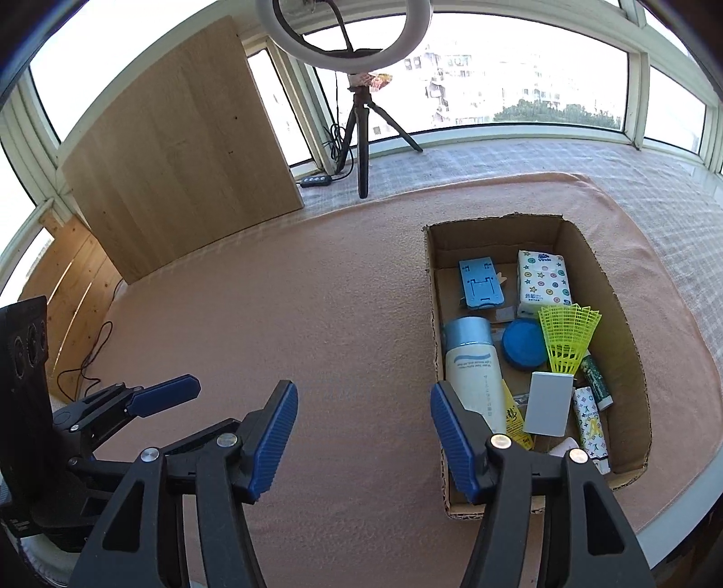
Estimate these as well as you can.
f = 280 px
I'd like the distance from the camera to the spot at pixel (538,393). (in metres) Approx. 0.17 metres.
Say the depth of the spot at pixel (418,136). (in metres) Approx. 0.51 metres.
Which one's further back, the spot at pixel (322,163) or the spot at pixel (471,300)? The spot at pixel (322,163).
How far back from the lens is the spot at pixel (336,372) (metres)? Approx. 0.28 metres.
